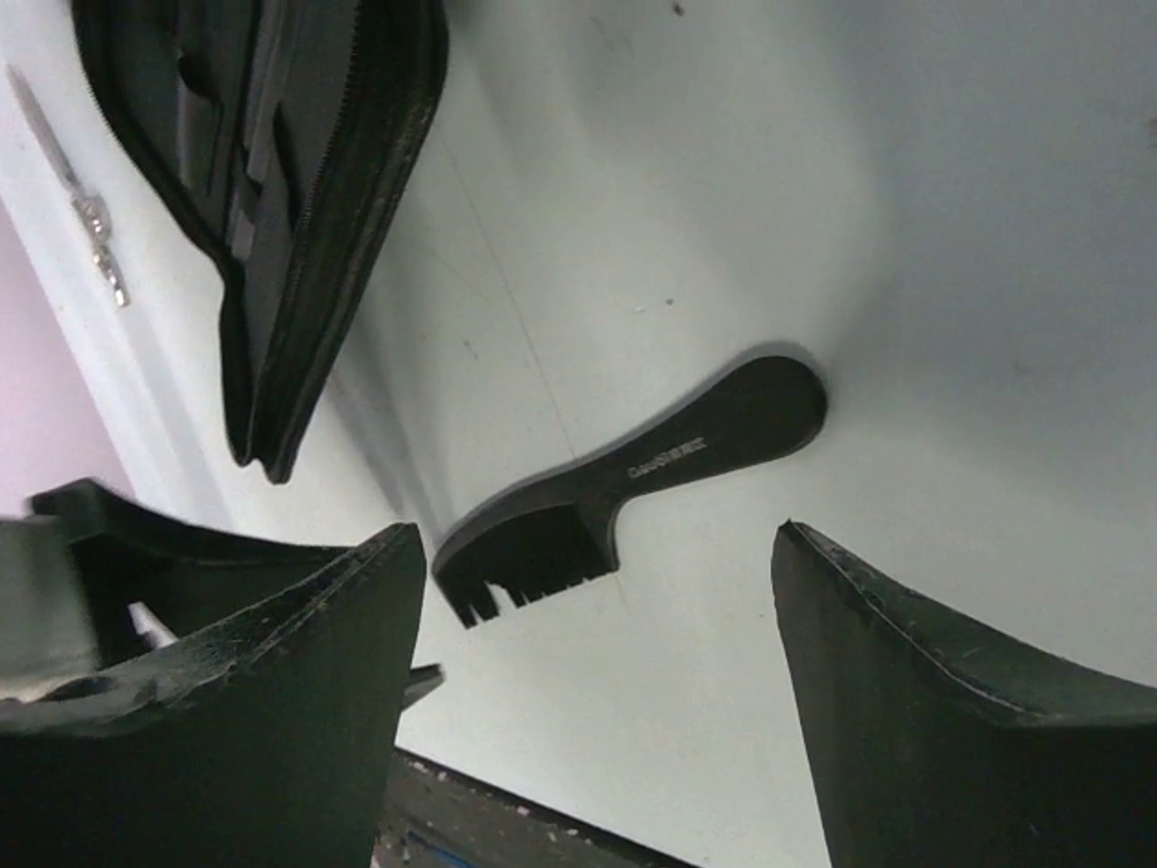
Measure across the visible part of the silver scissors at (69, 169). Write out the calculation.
Real span ≈ 14.4 cm
Endpoints: (34, 94), (128, 295)
Span in the image = sqrt((128 - 34)^2 + (295 - 94)^2) = 222 px
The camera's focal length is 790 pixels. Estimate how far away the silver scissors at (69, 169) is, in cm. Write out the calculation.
Depth = focal length * real span / span in the image = 790 * 14.4 / 222 = 51.2 cm
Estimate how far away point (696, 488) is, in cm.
19.6
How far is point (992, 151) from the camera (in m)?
0.121
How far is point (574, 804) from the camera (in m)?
0.309
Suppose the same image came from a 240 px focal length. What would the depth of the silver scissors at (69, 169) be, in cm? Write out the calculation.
Depth = focal length * real span / span in the image = 240 * 14.4 / 222 = 15.6 cm
